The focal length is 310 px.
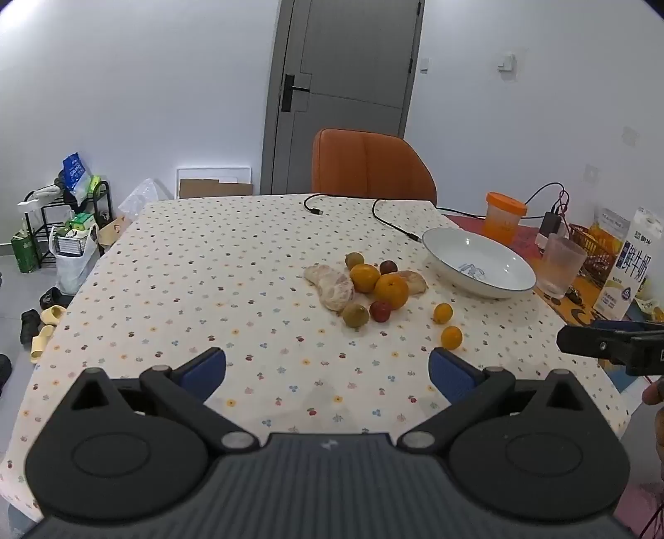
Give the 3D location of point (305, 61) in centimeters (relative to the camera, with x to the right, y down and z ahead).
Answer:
(-13.2, -121.7, 143.0)

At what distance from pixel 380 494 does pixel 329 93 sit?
188.3 centimetres

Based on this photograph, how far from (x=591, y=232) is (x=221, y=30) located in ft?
6.28

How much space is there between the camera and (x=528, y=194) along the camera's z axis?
0.95 m

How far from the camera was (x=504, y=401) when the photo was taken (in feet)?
0.25

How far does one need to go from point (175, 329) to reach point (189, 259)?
0.15m

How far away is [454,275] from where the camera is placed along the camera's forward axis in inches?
15.77

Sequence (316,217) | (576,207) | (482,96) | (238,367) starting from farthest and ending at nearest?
(482,96)
(576,207)
(316,217)
(238,367)

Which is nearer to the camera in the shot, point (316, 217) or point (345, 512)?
point (345, 512)

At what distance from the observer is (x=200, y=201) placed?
1.962 feet

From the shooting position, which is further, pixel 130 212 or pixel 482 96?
pixel 130 212

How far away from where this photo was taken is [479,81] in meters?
1.08

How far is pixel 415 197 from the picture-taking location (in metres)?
0.94

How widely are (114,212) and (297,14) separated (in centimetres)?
162.0

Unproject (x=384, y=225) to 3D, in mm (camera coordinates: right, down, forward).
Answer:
(109, -100, 591)

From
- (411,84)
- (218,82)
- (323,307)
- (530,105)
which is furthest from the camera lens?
(411,84)

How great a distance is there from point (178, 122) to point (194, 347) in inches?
65.74

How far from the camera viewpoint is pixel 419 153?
165.9 cm

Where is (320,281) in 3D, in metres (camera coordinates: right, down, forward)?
(-0.010, 0.006, 0.376)

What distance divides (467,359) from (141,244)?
474 mm

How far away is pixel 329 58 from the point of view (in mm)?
1450

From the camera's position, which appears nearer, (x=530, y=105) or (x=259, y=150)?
(x=530, y=105)

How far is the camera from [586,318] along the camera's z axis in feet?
1.32
